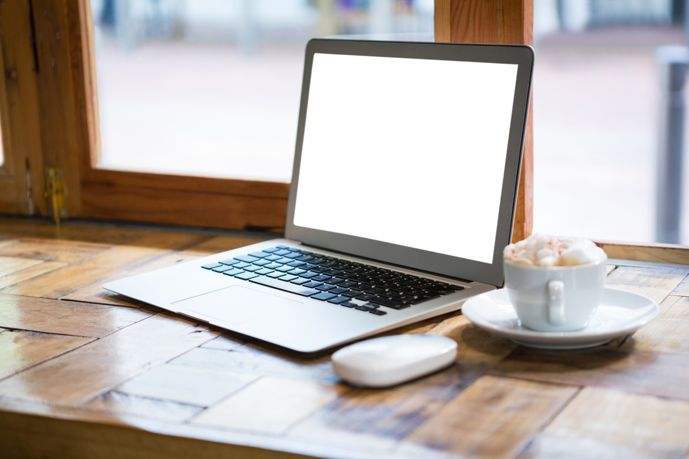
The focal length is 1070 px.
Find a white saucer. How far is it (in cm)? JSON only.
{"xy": [595, 334], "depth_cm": 83.3}
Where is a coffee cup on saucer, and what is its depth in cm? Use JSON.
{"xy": [554, 282], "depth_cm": 83.5}
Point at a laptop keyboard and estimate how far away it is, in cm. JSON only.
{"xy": [332, 278], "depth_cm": 101.4}
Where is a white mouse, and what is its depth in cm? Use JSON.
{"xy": [393, 359], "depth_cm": 80.3}
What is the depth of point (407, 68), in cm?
105.0
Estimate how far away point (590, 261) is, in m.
0.839
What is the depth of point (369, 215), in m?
1.077
